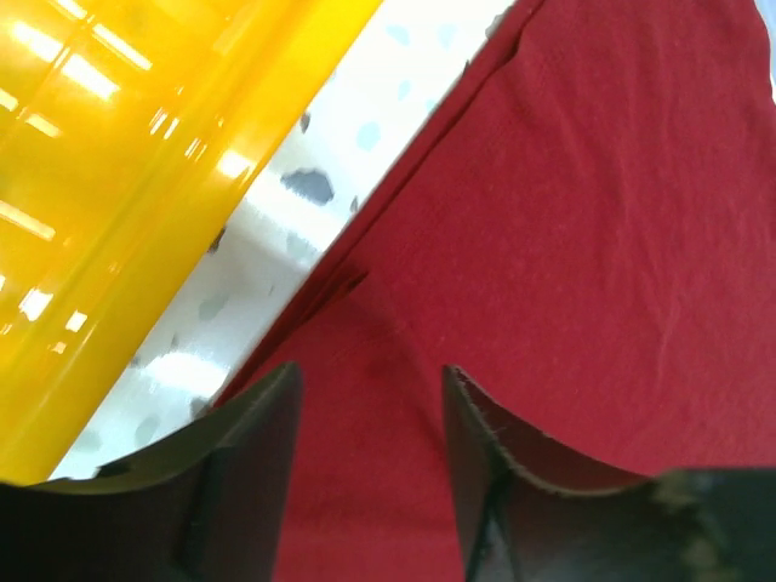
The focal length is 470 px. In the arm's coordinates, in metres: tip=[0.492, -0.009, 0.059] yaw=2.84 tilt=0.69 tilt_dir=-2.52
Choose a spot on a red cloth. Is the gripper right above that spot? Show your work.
Red cloth: at (566, 241)
Going straight down, the gripper lands at: (327, 330)
Error right in the picture ≈ 0.127 m
Error up in the picture ≈ 0.023 m
Picture right, in the arm's axes = (cos(yaw), sin(yaw)) = (cos(2.84), sin(2.84)) = (-0.955, 0.297)
Picture up, in the arm's axes = (-sin(yaw), cos(yaw)) = (-0.297, -0.955)
Move = error right × picture right + error up × picture up = 0.127 × (-0.955, 0.297) + 0.023 × (-0.297, -0.955) = (-0.128, 0.016) m
New position = tip + move = (0.492, -0.009) + (-0.128, 0.016) = (0.364, 0.007) m
Length of the move = √((-0.128)² + 0.016²) = 0.129 m
Lined up (within 0.02 m)? 0.129 ≥ 0.02, so no
